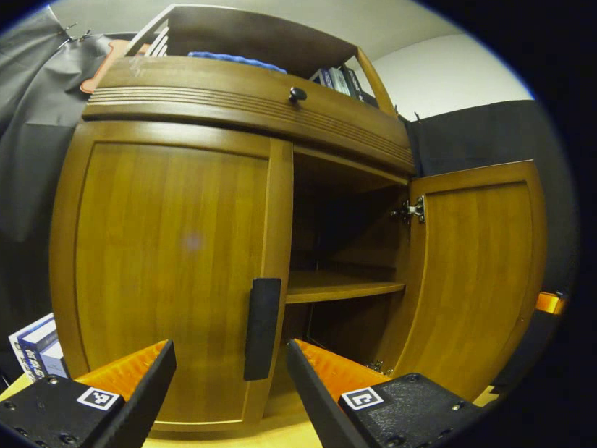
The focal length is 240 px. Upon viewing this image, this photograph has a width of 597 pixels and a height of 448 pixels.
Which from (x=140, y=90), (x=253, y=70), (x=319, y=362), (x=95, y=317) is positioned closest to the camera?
(x=319, y=362)

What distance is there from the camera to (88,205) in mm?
161

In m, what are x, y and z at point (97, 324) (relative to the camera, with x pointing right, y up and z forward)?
(-0.203, -0.123, 0.152)

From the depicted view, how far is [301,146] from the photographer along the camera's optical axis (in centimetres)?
29.6

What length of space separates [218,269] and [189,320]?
0.241 feet

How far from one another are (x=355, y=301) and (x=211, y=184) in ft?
1.429

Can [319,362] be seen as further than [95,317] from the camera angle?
No

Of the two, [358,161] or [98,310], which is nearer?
[98,310]

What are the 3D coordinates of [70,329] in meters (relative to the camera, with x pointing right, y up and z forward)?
(-0.233, -0.132, 0.130)

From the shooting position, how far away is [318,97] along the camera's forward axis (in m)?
0.322

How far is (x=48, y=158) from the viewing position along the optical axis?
11.39 inches

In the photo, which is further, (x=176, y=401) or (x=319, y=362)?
(x=176, y=401)

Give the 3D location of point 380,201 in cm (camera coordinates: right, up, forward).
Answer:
(18.2, 5.6, 48.7)

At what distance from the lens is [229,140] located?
24.0 centimetres

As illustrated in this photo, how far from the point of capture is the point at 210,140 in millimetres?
229

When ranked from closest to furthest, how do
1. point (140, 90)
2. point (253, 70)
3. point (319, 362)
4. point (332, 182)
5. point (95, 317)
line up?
point (319, 362) < point (95, 317) < point (140, 90) < point (253, 70) < point (332, 182)

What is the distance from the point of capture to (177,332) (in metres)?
0.199

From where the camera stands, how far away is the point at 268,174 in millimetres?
263

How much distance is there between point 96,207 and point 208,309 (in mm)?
174

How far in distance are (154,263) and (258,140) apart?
197 millimetres

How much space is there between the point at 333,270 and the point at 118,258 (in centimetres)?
50.0

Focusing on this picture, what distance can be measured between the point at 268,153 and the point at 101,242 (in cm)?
21.9

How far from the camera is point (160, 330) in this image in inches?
7.46
